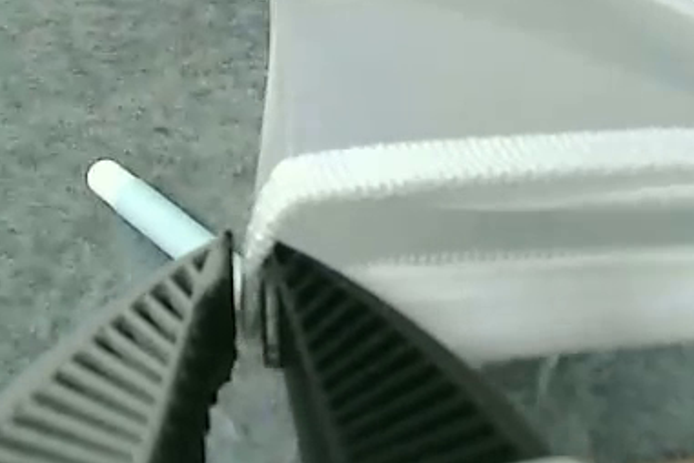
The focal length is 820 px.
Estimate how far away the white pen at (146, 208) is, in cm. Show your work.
True size: about 1.3 cm
Opposite edges: (133, 227), (159, 192)
Size in pixels = sqrt((159 - 133)^2 + (227 - 192)^2) = 44 px
Depth = focal length * true size / size in pixels = 820 * 1.3 / 44 = 24.2 cm
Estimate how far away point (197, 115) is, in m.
0.282
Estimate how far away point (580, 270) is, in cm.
14.8
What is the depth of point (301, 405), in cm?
10.1
